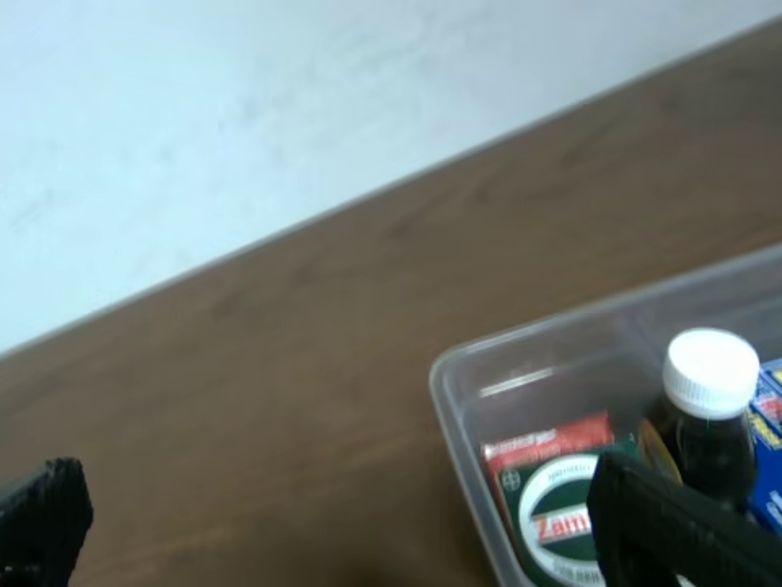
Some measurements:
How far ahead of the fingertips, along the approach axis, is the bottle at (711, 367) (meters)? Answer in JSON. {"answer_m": 0.098}
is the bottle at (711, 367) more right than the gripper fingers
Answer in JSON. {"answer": true}
